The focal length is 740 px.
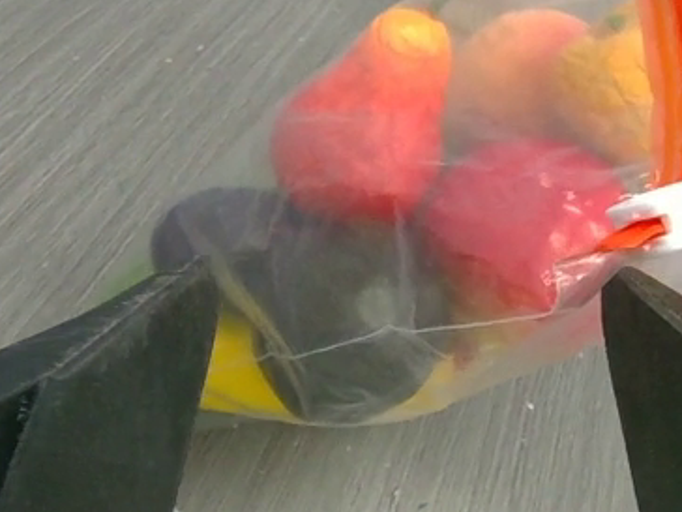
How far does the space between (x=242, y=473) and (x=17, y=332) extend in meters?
0.10

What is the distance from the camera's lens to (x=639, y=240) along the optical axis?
0.435 feet

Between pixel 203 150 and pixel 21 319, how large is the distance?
0.12 metres

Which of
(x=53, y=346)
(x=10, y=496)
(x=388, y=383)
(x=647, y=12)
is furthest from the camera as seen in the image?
(x=388, y=383)

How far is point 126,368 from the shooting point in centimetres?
10.9

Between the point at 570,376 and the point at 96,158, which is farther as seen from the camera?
the point at 570,376

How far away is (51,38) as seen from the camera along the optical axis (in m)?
0.38

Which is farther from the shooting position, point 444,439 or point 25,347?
point 444,439

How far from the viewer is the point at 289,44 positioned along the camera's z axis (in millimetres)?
437

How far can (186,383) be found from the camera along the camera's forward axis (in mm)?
136

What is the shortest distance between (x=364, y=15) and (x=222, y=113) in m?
0.14

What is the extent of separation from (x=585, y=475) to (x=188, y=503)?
0.617 feet

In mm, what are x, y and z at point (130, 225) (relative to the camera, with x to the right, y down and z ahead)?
(-94, -14, 341)

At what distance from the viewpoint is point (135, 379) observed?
0.371 ft

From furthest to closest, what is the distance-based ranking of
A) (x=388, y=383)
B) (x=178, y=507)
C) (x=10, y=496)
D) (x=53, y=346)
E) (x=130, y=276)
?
(x=130, y=276)
(x=178, y=507)
(x=388, y=383)
(x=53, y=346)
(x=10, y=496)

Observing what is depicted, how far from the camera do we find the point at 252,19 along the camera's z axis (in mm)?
437

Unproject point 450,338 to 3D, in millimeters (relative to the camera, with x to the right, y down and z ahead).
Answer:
(27, 20, 179)

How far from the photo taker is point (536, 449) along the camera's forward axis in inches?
13.97

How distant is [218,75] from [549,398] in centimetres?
24.6

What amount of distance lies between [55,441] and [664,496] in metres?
0.09

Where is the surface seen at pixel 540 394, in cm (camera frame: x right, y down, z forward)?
(10.2, 7.0, 37.2)

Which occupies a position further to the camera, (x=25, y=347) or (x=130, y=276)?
(x=130, y=276)

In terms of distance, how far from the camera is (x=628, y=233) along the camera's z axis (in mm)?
133
